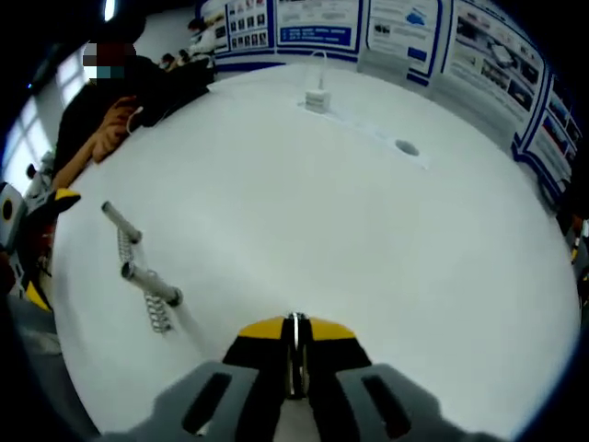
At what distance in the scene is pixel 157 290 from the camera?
0.101 metres

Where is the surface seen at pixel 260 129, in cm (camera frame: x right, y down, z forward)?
(-5.5, -14.7, 26.1)

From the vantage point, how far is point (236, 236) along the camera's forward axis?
157mm

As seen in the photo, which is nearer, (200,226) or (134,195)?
(200,226)

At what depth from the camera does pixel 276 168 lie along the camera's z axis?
207 millimetres

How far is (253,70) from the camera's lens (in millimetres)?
2270

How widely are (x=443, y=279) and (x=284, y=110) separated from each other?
1.124 feet

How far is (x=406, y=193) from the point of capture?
0.187 metres

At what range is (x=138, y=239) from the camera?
15.2 centimetres

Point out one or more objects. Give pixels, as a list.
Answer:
- person (111, 92)

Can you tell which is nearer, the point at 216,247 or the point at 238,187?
the point at 216,247

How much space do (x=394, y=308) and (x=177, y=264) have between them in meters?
0.178

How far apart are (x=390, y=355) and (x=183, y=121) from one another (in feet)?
1.605

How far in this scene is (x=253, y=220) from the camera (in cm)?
16.6

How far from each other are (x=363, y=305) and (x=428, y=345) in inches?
2.66

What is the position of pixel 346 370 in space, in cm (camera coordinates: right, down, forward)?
(1.7, 5.1, 5.4)

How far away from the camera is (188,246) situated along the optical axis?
15.1cm
